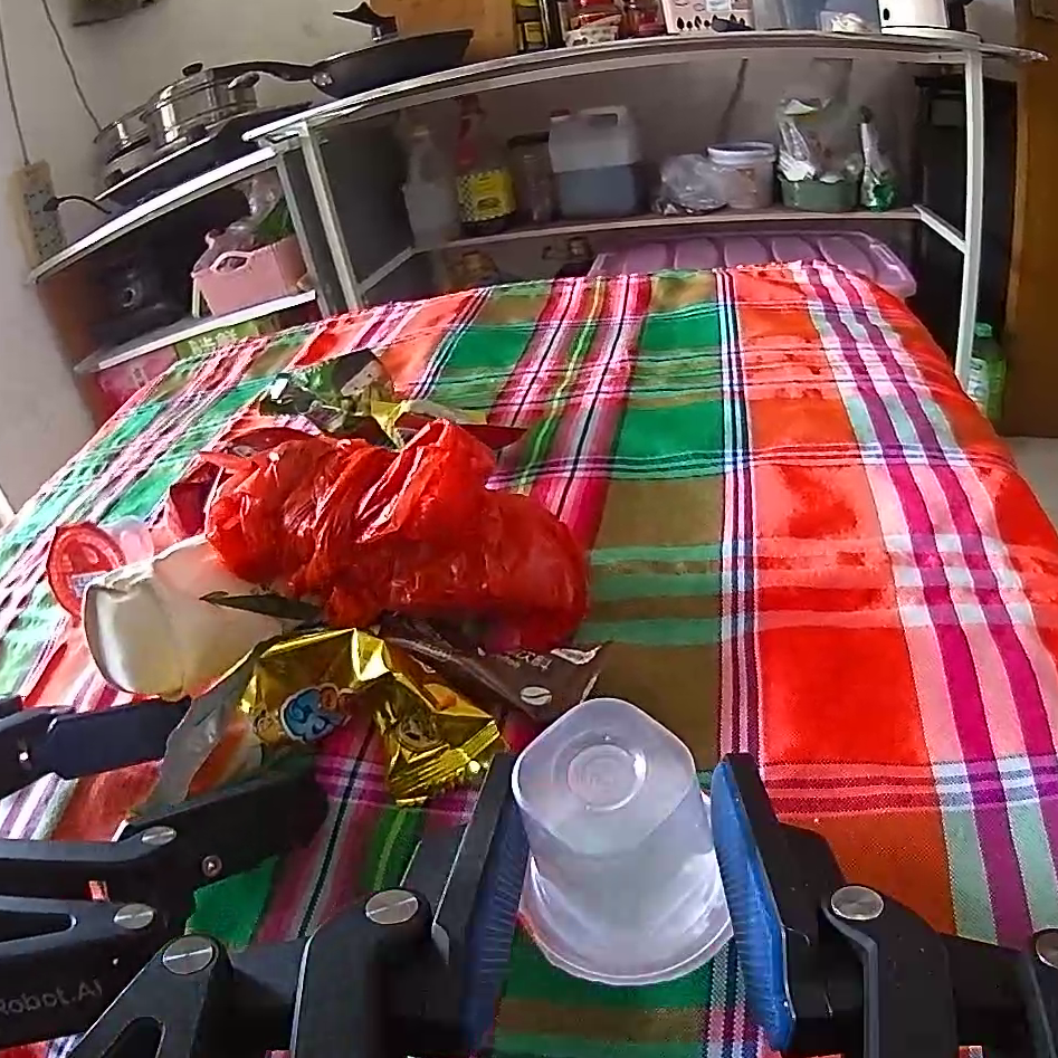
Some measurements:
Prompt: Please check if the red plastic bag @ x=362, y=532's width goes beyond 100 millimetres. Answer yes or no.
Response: No

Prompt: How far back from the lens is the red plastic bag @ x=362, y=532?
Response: I'd say 17 centimetres.

